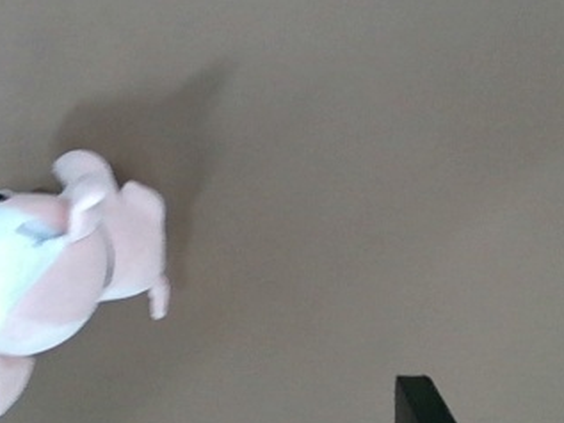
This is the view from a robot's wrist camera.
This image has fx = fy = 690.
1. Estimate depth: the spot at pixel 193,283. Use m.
The depth is 0.593 m.
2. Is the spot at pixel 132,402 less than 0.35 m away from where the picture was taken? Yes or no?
No
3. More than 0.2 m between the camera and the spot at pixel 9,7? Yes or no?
Yes
